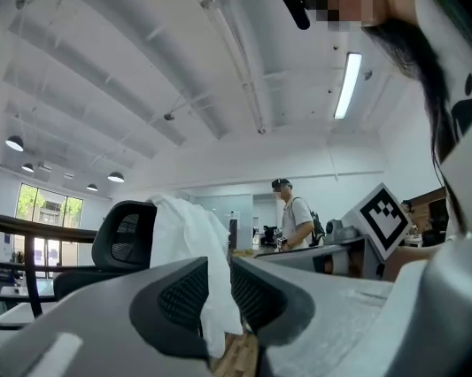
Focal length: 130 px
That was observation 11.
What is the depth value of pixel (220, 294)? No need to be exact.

It's 20 cm away.

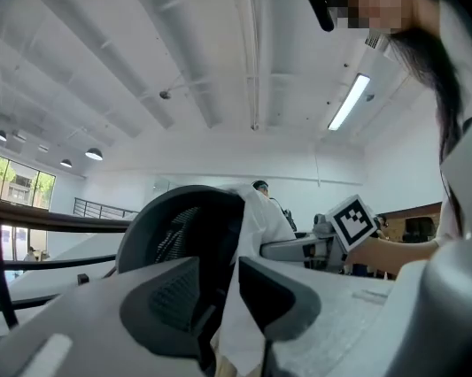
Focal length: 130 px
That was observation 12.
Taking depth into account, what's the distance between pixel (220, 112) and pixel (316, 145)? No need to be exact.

Somewhere around 242 cm.

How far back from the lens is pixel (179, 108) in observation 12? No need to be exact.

It's roughly 291 cm from the lens.

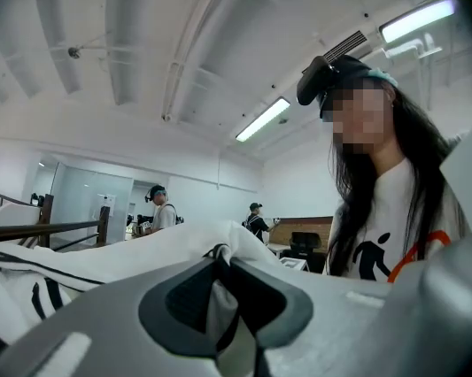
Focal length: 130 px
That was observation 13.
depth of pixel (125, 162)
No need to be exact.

The camera is 207 cm from pixel (125, 162).

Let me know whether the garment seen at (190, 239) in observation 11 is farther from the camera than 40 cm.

No.

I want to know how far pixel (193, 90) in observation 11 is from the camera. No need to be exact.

Looks like 225 cm.

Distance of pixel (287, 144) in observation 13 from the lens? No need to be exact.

Pixel (287, 144) in observation 13 sits about 310 cm away.

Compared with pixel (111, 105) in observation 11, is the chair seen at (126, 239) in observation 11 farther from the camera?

No.

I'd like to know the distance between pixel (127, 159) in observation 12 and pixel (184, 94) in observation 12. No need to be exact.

About 320 cm.

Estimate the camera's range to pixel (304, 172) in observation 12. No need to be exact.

I'd say 286 cm.

